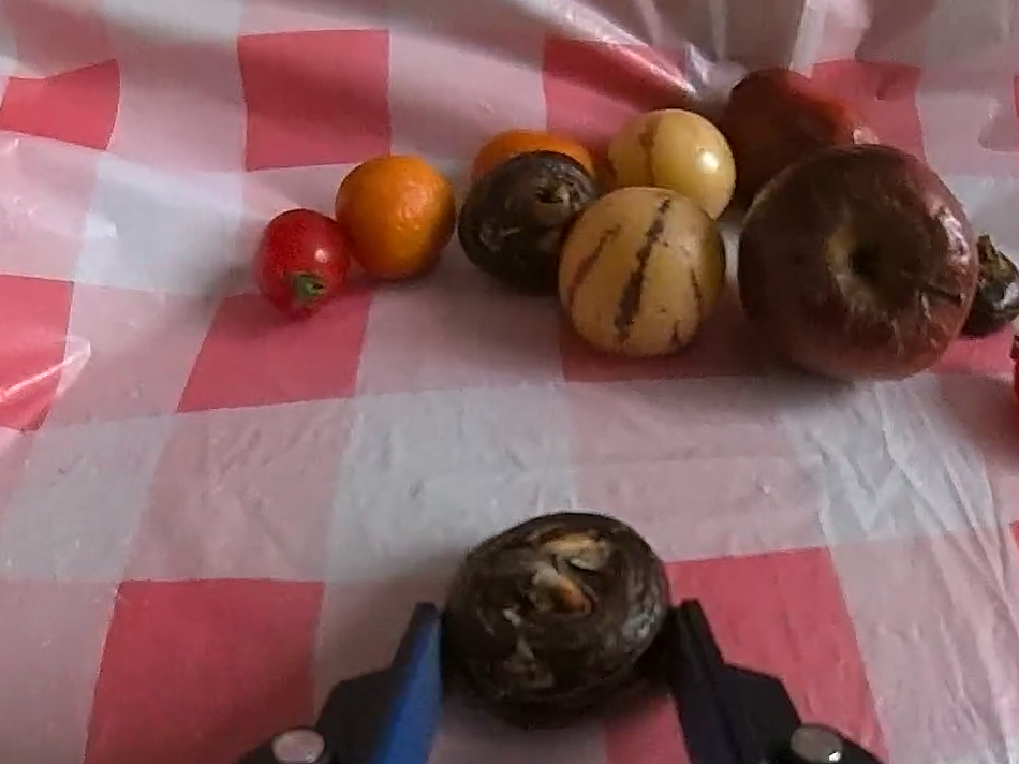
Question: In the photo, is the dark chestnut at [560, 617] further right or further left than the checked cloth at [26, 504]?
Answer: Right.

Question: With the gripper camera view in mind, would the dark chestnut at [560, 617] be narrower than 5.7 centimeters? True or false?
Answer: True.

